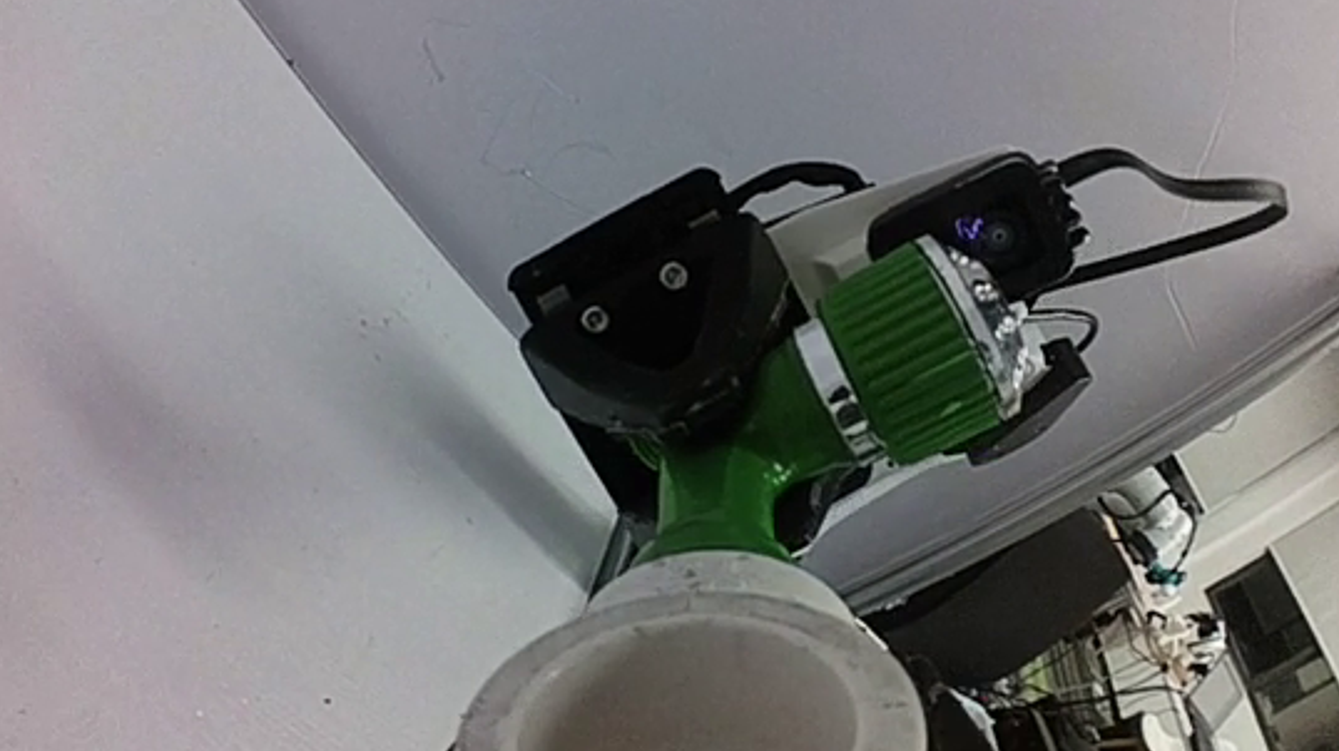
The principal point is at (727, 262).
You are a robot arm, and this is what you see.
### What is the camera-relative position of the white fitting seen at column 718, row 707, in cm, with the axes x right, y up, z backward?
(-0.1, -4.5, -7.8)

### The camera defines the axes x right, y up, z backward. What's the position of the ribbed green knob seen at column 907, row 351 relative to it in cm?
(3.0, -1.5, -13.8)

